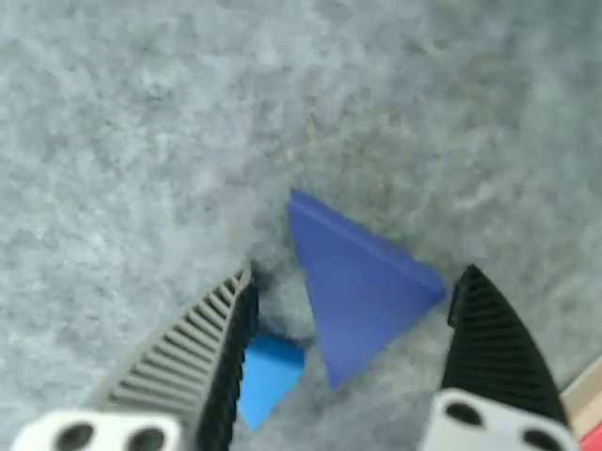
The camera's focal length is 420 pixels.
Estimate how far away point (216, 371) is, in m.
0.08
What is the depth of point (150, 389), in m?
0.08
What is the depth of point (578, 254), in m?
0.10
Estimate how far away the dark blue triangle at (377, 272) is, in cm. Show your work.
Actual span ≈ 2.9 cm
Edges: (306, 291), (419, 262)
Span in the image = √((419 − 306)² + (291 − 262)²) = 117 px
Depth = focal length × actual span / span in the image = 420 × 2.9 / 117 = 10.4 cm
